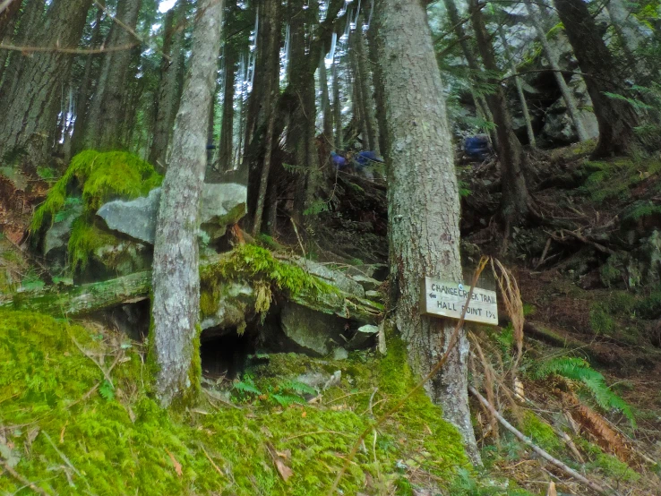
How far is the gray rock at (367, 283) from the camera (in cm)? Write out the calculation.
Edges: (351, 277), (379, 285)
Physical span ≈ 33.8 cm
Span in the image = √((379 - 351)² + (285 - 277)²) = 29 px
Focal length ≈ 470 px
Distance from the camera = focal length · physical span / span in the image = 470 · 33.8 / 29 = 547.8 cm
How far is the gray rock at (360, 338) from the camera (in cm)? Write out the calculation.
Edges: (347, 341), (376, 341)
Physical span ≈ 29.6 cm
Span in the image = 376 - 347 = 29 px
Distance from the camera = focal length · physical span / span in the image = 470 · 29.6 / 29 = 479.7 cm
